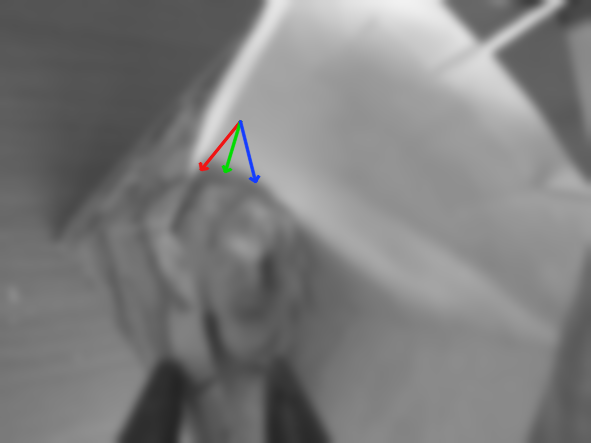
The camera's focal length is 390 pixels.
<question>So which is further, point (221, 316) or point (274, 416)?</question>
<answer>Point (221, 316)</answer>
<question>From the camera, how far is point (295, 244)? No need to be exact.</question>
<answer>10 in</answer>
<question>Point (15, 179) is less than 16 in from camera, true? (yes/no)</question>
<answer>Yes</answer>
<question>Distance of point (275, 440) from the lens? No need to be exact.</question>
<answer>3 in</answer>
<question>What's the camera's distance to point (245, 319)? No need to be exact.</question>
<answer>9 in</answer>
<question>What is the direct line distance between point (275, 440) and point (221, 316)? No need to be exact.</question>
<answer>6 in</answer>
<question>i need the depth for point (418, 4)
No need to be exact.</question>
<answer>5 in</answer>
